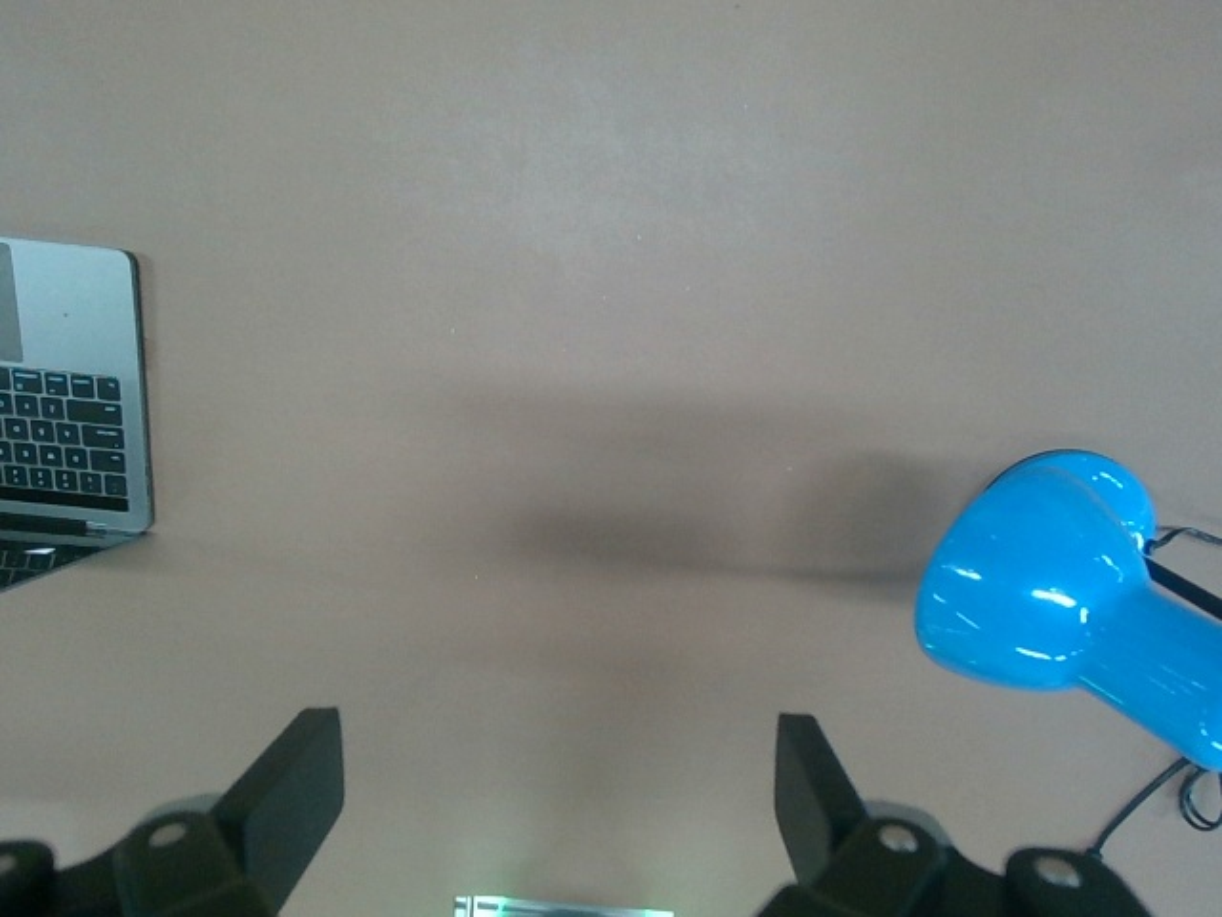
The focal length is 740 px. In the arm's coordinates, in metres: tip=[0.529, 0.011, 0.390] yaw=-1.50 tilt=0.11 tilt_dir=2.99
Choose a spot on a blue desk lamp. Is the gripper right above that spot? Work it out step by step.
Blue desk lamp: at (1041, 600)
Going straight down, the gripper lands at: (608, 421)
Offset right in the image: about 0.197 m
Offset up in the image: about -0.039 m
Image right, in the arm's axes = (cos(yaw), sin(yaw)) = (cos(-1.50), sin(-1.50)) = (0.071, -0.997)
Image up, in the arm's axes = (-sin(yaw), cos(yaw)) = (0.997, 0.071)
Move = offset right * image right + offset up * image up = 0.197 * (0.071, -0.997) + (-0.039) * (0.997, 0.071) = (-0.025, -0.199) m
New position = tip + move = (0.529, 0.011) + (-0.025, -0.199) = (0.504, -0.188) m
Distance to move = sqrt((-0.025)^2 + (-0.199)^2) = 0.201 m
Lined up (within 0.02 m)? 0.201 >= 0.02, so no
